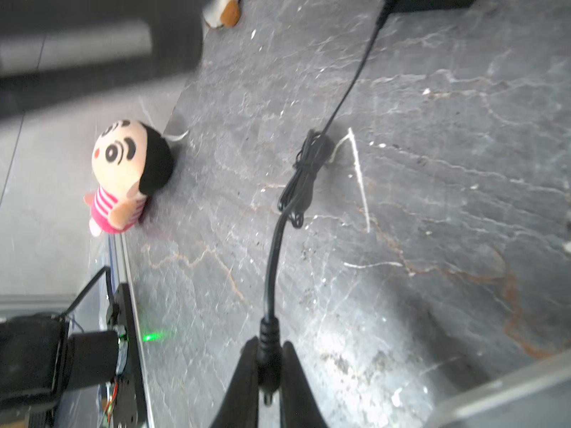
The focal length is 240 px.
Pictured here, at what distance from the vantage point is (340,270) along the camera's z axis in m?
0.15

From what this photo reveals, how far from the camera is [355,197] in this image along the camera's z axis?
15.6 cm

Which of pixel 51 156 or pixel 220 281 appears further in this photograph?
pixel 51 156

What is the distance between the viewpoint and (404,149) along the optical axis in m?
0.14

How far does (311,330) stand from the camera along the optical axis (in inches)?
6.16

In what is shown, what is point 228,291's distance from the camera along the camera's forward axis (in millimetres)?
216

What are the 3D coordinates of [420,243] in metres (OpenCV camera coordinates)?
(0.069, 0.014, 0.128)

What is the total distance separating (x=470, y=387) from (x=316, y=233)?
0.336ft

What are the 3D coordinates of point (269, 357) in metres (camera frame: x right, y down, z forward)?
(-0.006, 0.044, 0.078)

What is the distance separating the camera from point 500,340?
10.3 cm

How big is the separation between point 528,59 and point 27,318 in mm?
461

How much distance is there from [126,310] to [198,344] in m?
0.19

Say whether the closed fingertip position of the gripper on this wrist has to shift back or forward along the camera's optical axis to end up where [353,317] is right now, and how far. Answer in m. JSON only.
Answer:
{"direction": "forward", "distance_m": 0.048}

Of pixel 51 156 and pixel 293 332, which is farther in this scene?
pixel 51 156

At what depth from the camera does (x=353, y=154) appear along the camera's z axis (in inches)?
6.42

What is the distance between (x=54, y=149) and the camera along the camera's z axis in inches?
16.29

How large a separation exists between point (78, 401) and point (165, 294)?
13.17 inches

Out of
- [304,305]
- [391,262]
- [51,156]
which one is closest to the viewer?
[391,262]

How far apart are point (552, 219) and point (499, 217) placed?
0.01 metres

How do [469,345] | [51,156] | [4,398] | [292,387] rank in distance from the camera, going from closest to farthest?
[292,387] < [469,345] < [4,398] < [51,156]

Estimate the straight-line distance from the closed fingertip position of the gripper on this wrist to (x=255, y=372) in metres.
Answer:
0.02

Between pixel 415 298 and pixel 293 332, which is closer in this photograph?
pixel 415 298

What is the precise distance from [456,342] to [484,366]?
11 mm

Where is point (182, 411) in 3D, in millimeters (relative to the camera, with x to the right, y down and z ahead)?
(-99, 177, 223)

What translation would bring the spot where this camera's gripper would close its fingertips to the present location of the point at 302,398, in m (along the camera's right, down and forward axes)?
(0.011, -0.005, -0.030)

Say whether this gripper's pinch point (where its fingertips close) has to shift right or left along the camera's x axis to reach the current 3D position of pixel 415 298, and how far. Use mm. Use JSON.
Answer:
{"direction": "right", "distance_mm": 72}

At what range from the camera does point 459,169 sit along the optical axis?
12.4 cm
